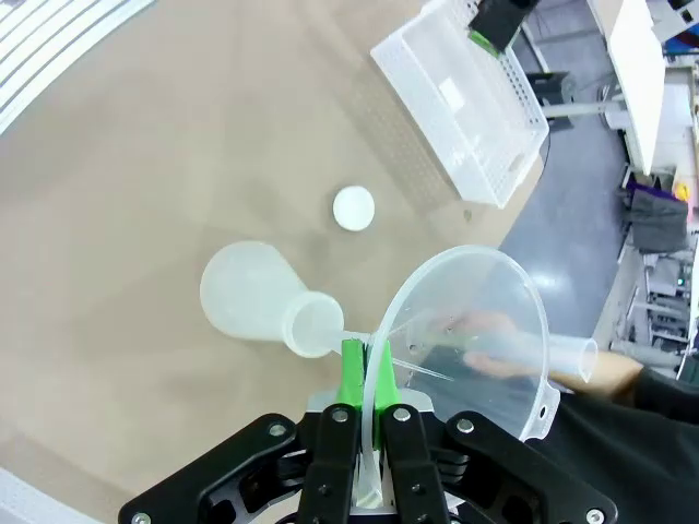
the point at (x=71, y=85) depth estimate ... 11.2 inches.
measured distance the point at (x=348, y=469) to the point at (x=299, y=231) ... 14.9 inches.
the point at (x=555, y=491) compared to the point at (x=597, y=445), nearer ... The point at (x=555, y=491).
the point at (x=56, y=378) or the point at (x=321, y=67) nearer camera ... The point at (x=56, y=378).
the point at (x=299, y=231) depth value ... 17.6 inches.
the point at (x=348, y=469) range from camera ... 3.3 inches.
